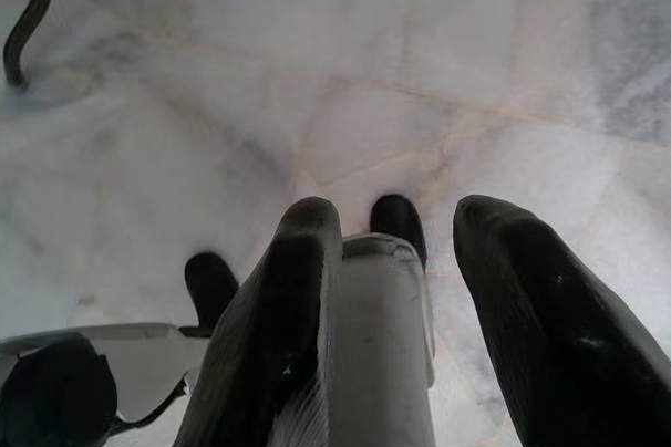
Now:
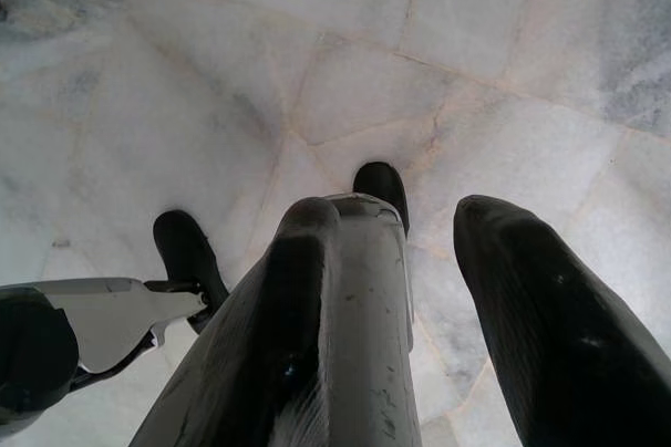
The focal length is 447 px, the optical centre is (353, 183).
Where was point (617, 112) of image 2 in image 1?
[617, 126]
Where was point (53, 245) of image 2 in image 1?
[79, 302]
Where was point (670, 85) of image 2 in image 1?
[666, 96]
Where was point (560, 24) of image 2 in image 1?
[552, 48]
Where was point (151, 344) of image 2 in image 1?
[183, 392]
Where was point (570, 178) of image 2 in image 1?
[580, 194]
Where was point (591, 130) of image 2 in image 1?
[595, 145]
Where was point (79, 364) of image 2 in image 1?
[117, 413]
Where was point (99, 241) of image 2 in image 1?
[123, 295]
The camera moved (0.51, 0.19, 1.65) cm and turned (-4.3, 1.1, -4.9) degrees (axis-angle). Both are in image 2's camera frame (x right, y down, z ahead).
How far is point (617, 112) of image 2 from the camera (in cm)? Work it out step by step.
In image 1: (617, 126)
Lens distortion: small
Without the rotation = (617, 126) rotated by (4.3, -1.1, 4.9) degrees = (614, 115)
Disparity in x = 614 − 617 = -3 px, too small to triangulate
Depth ≈ 58.1 cm
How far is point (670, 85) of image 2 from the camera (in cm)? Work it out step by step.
In image 1: (666, 96)
Lens distortion: small
Without the rotation = (666, 96) rotated by (4.3, -1.1, 4.9) degrees = (666, 89)
Disparity in x = 666 − 670 = -4 px, too small to triangulate
Depth ≈ 57.1 cm
